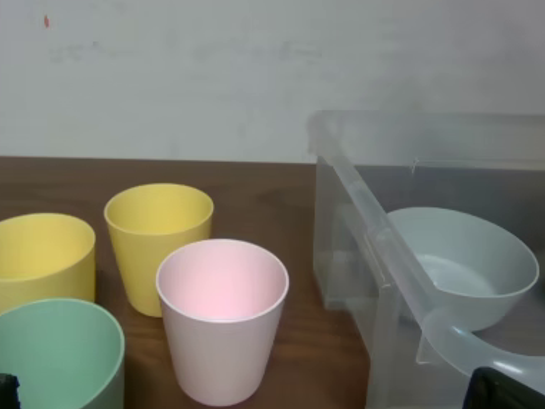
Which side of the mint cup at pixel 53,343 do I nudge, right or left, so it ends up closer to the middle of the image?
left
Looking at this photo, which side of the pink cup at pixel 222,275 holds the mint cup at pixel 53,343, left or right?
left
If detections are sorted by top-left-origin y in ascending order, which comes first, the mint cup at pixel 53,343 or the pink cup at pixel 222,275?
the pink cup
